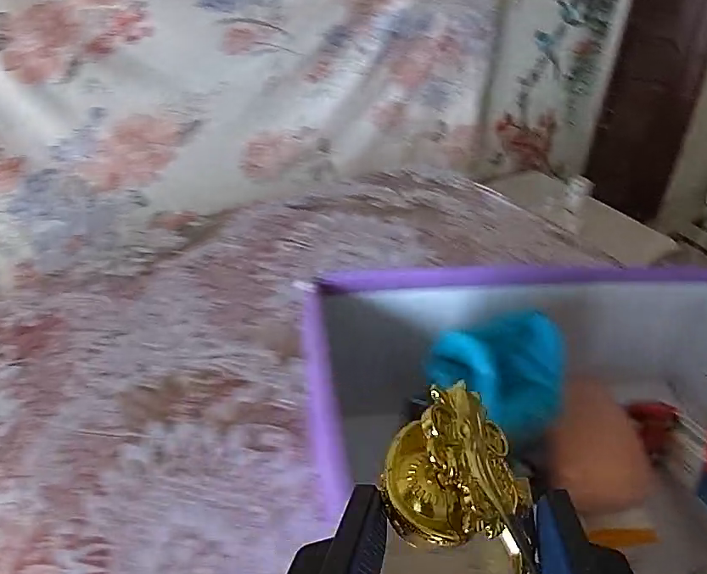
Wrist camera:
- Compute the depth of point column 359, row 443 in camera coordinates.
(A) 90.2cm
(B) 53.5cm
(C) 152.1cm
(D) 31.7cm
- D
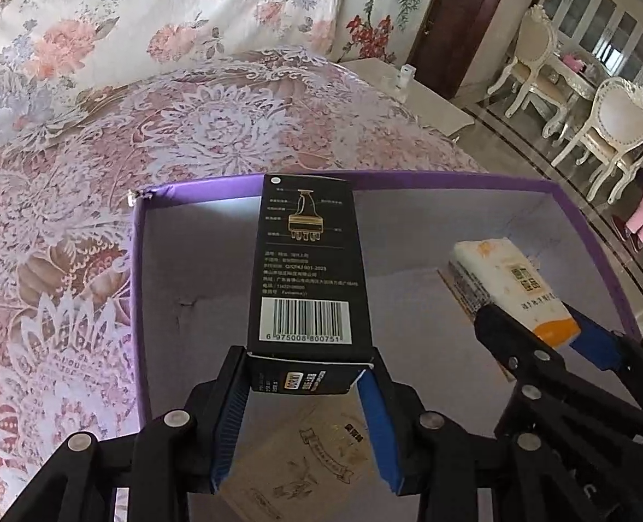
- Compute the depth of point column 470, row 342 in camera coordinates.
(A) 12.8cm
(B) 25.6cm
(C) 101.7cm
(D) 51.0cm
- B
